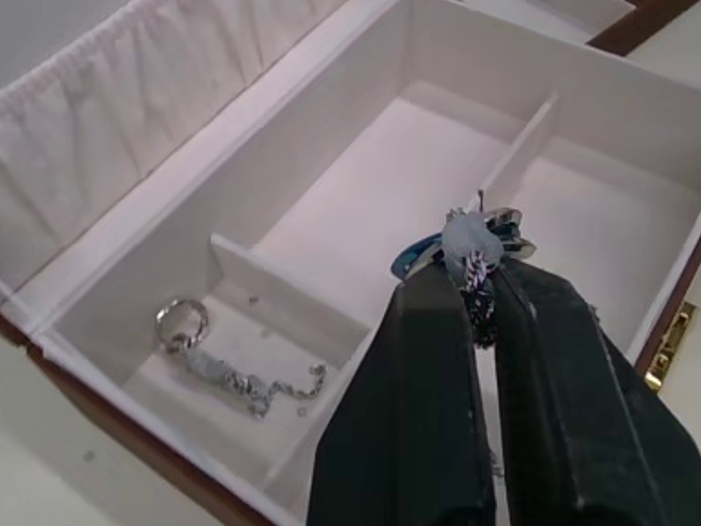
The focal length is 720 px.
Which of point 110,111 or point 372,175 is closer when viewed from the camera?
point 110,111

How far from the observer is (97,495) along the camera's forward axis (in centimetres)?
26.4

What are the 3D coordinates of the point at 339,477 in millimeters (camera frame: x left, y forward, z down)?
(1, 68, 20)

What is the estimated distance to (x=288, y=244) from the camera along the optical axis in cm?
30.9

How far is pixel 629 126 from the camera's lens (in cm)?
29.5

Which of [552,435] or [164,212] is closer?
[552,435]

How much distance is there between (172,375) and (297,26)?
0.504 ft

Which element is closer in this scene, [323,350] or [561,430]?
[561,430]

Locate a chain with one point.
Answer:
(470, 253)

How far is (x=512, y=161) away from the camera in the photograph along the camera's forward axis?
0.971 ft

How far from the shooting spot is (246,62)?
28.9cm

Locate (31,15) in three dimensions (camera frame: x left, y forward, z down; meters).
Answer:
(0.097, 0.220, -0.076)

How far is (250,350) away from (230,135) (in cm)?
8.4

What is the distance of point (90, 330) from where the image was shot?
25.0cm

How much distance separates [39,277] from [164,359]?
5.5 cm

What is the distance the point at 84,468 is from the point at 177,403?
0.126ft

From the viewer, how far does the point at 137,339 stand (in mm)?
270

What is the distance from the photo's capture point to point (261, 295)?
0.29m
